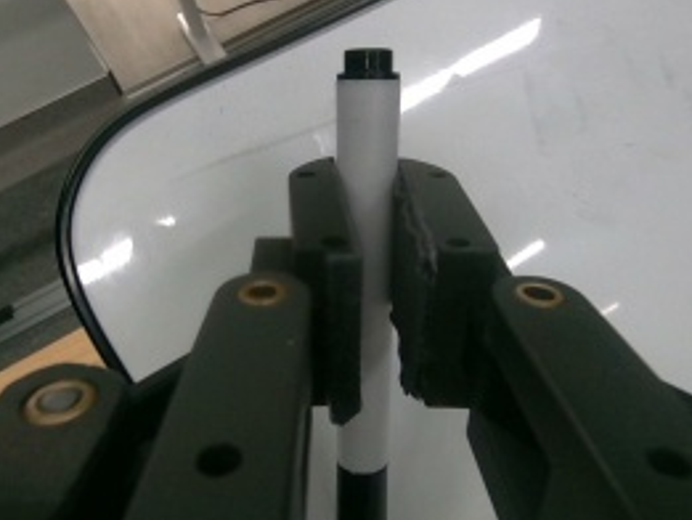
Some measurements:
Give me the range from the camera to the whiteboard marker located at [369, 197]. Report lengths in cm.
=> About 10.2 centimeters.
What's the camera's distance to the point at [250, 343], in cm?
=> The depth is 6.7 centimeters.
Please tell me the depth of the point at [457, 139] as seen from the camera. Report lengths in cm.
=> Roughly 13.4 centimeters from the viewpoint.
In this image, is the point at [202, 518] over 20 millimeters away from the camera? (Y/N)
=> Y
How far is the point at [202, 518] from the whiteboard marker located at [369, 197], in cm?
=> Somewhere around 6.6 centimeters.
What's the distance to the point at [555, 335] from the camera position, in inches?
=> It's roughly 2.8 inches from the lens.
